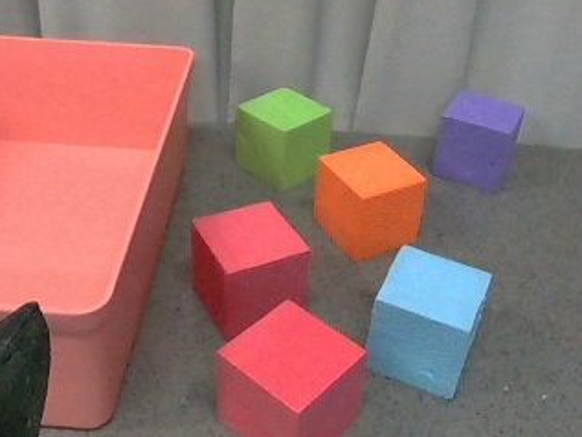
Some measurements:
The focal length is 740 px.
Operator: How long would a straight line from the spot at pixel 447,219 to the spot at pixel 202,39 be? Use cm. Digits only.
Robot: 27.8
Operator: Camera distance of the spot at pixel 344,65? Use cm. Digits only.
Robot: 70.4
Operator: Camera distance of the spot at pixel 202,175? Use cm. Digits only.
Robot: 65.2
Operator: Checking: how far is the spot at pixel 79,142 from the spot at pixel 344,65? Use cm. Digits only.
Robot: 25.9
Operator: How far off is the spot at pixel 6,190 from whoever took this picture? Use cm. Digits only.
Robot: 60.8
Operator: i need the depth for the spot at pixel 447,219
Use cm. Digits only.
Robot: 61.9
Operator: How far off is the spot at pixel 79,142 from whoever took this picture? Use cm. Digits only.
Robot: 66.8
